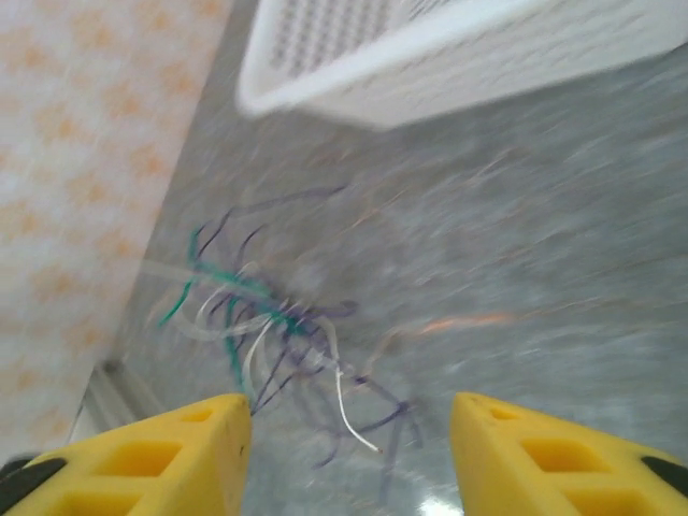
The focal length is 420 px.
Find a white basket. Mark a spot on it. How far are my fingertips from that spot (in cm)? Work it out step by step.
Where the fingertips would meet: pixel (350, 412), depth: about 9.3 cm
White basket: pixel (373, 63), depth: about 17.9 cm
Ahead = object depth - fingertip depth = 17.9 - 9.3 = 8.6 cm
Right of the fingertips: about 1.0 cm
Down from the fingertips: about -11.7 cm
Straight-line distance = sqrt(ahead^2 + right^2 + down^2) = sqrt(8.6^2 + 1.0^2 + (-11.7)^2) = 14.6 cm
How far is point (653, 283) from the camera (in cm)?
17.5
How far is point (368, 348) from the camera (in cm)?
27.5
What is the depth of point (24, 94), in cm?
54.9
